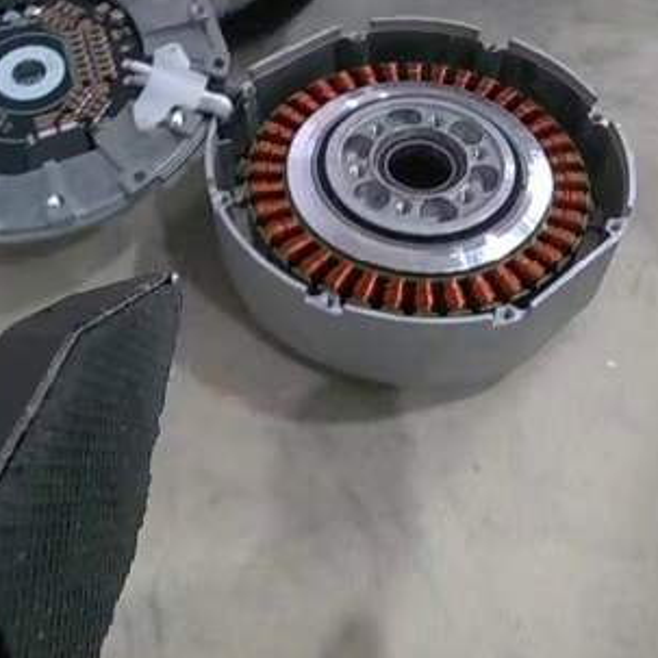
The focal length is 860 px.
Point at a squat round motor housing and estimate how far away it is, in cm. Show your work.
Position in the image: (422, 183)
Opposite edges: (211, 203), (633, 203)
Size in pixels = 633 - 211 = 422 px
True size ≈ 9.1 cm
Depth = focal length · true size / size in pixels = 860 · 9.1 / 422 = 18.5 cm
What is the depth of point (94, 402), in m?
0.08
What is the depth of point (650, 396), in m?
0.19
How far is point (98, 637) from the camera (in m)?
0.08
